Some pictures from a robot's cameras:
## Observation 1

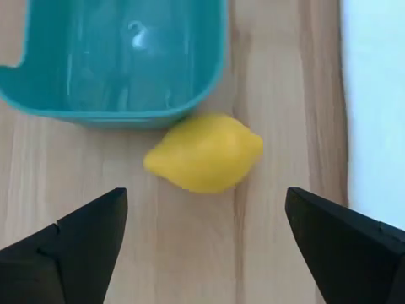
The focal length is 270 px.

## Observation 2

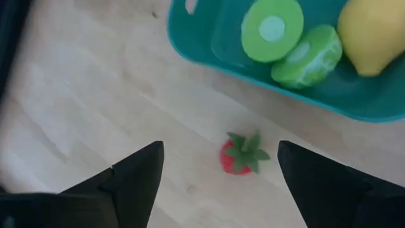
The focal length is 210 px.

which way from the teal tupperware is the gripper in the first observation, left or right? right
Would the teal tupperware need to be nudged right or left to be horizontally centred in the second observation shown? left
